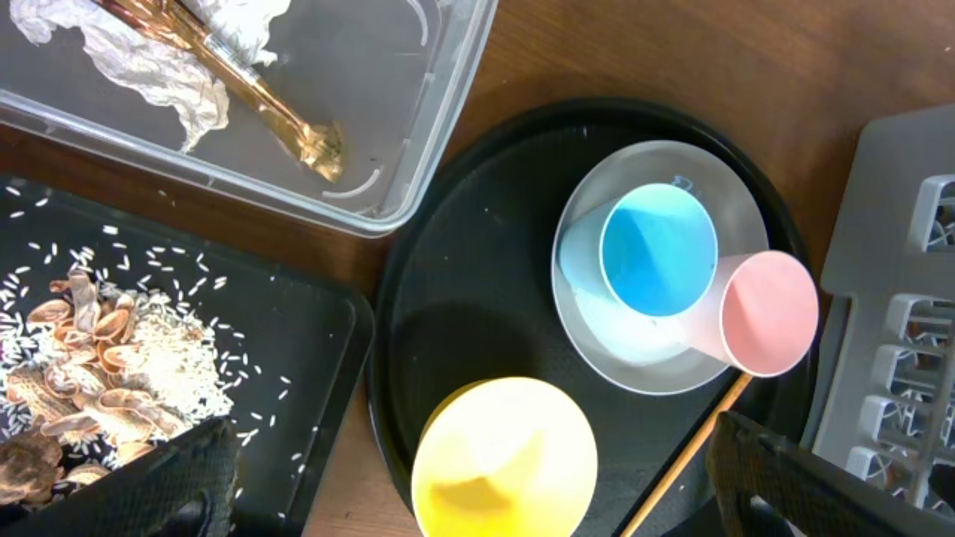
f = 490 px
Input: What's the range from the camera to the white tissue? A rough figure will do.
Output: Around 27 cm.
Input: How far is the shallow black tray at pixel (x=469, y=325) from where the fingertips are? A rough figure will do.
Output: 24 cm, roughly.
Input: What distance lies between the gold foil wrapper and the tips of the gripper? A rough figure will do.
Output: Around 27 cm to the gold foil wrapper.
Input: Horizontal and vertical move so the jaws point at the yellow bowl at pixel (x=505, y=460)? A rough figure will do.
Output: Correction is 2 cm right and 20 cm down.
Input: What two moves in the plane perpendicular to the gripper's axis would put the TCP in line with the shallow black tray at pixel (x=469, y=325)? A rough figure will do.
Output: In gripper coordinates, pointing the fingers straight at the shallow black tray at pixel (x=469, y=325) calls for a shift of 1 cm left and 11 cm down.
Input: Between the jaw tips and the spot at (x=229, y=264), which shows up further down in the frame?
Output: The jaw tips are further down in the frame.
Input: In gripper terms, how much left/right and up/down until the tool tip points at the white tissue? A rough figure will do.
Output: Move 19 cm left and 6 cm up to align with the white tissue.
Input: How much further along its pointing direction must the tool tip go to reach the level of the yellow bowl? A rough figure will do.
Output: 18 cm in the pointing direction.
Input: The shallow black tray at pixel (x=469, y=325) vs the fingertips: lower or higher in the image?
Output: The shallow black tray at pixel (x=469, y=325) is higher in the image.
